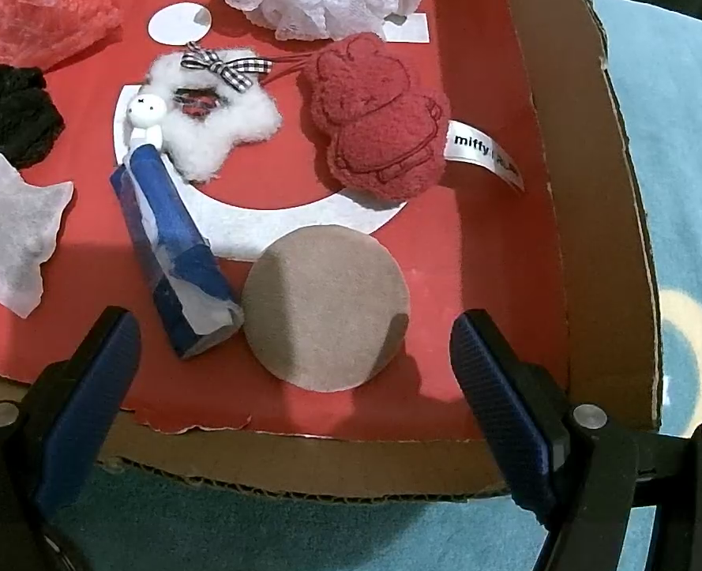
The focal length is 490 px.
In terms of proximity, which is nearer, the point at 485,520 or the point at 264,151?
the point at 485,520

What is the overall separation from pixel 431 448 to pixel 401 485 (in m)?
0.028

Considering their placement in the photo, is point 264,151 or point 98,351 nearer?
point 98,351

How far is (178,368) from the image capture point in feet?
0.496

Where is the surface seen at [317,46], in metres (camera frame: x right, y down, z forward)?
(-0.013, -0.104, 0.194)

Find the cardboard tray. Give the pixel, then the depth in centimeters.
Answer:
[565, 13], 12.3 centimeters

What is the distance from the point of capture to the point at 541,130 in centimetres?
15.3

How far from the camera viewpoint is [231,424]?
0.143m

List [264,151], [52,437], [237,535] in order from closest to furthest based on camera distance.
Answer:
[52,437], [237,535], [264,151]

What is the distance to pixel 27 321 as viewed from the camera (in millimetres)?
150

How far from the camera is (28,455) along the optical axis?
0.205 feet

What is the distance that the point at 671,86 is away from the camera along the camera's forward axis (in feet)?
0.675

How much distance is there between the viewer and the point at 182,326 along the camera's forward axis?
14.3 centimetres

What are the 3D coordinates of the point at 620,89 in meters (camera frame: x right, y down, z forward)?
(0.138, -0.089, 0.202)

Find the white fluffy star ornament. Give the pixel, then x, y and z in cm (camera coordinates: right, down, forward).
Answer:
[217,132], at (-4.8, -5.5, 16.6)

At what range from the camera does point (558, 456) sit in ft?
0.239

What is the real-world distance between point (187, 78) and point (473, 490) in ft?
0.560

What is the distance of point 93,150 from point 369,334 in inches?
5.14

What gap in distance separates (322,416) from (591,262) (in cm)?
9.0
